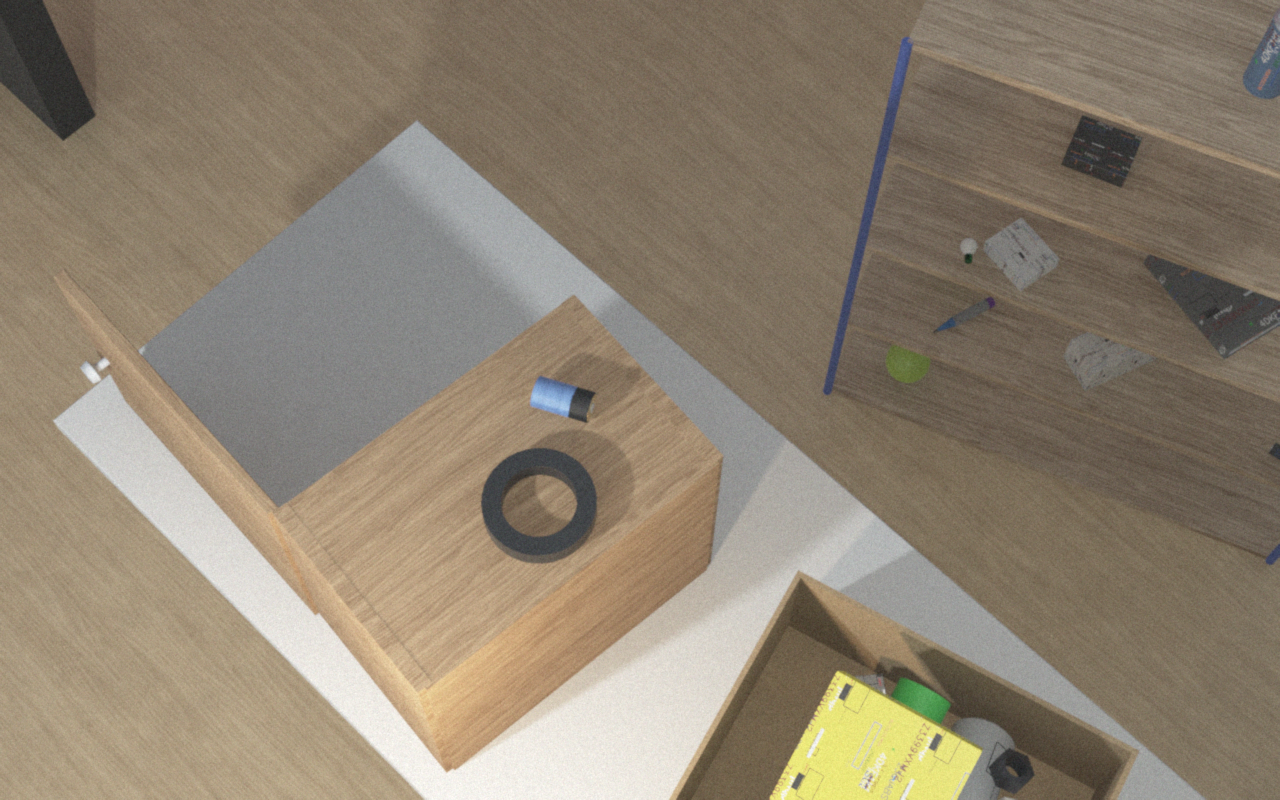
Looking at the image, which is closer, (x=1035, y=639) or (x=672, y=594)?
(x=672, y=594)

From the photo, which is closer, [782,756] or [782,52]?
[782,756]

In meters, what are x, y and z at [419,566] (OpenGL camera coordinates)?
(-0.219, -0.166, -1.855)

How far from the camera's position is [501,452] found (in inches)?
75.11

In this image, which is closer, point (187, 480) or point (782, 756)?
point (782, 756)

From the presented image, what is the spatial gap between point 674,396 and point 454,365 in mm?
275

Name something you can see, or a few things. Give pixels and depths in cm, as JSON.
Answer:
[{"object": "battery", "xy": [563, 399], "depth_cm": 189.9}]

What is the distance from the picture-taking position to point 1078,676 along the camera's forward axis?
10.165 ft

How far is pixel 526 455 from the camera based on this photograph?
1.88 meters

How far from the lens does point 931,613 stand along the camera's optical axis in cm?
217.5

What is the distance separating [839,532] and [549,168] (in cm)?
147.8

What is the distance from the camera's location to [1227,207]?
2.57 metres

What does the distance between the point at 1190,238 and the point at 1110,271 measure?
0.903 ft

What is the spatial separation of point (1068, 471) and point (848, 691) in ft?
4.78

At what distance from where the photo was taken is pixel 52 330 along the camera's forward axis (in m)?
3.36

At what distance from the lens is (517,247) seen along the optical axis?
93.62 inches

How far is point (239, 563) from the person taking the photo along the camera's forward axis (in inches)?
86.44

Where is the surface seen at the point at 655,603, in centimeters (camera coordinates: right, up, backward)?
(1.8, -23.5, -214.9)
